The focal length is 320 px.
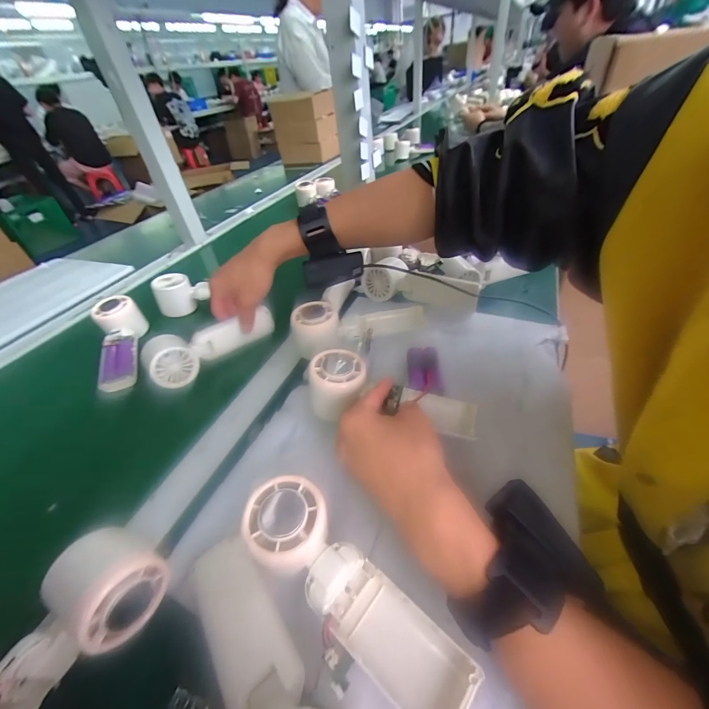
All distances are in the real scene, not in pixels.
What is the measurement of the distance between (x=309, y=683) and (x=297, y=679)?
0.87 inches

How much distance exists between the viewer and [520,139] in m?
0.260

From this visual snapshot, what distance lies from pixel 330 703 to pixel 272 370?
298 millimetres

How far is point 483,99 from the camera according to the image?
223.0 cm

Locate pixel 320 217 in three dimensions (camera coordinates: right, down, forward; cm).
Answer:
(-3.8, -15.0, 35.6)

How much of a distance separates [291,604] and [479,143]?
40.4 centimetres

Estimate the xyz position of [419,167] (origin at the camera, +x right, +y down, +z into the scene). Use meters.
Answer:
(0.068, -0.195, 0.339)

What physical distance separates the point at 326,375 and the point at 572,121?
279 millimetres

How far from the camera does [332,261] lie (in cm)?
37.0

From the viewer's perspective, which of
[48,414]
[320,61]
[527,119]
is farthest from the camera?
[320,61]

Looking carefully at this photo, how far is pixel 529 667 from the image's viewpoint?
170mm

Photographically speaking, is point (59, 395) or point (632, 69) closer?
point (59, 395)

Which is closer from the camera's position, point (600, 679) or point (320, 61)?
point (600, 679)

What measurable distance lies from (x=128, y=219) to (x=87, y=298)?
2.232m

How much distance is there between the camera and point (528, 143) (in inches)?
10.17

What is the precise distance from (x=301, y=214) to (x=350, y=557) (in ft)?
1.093

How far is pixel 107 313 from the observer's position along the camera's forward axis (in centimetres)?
46.4

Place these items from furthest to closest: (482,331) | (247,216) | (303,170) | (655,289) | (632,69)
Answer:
(303,170), (247,216), (632,69), (482,331), (655,289)

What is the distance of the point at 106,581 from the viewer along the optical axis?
20.5 cm

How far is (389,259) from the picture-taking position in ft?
1.604

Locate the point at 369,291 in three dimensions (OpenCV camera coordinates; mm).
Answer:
(22, -94, 481)

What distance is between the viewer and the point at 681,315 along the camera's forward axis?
0.232 m

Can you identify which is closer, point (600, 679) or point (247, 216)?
point (600, 679)
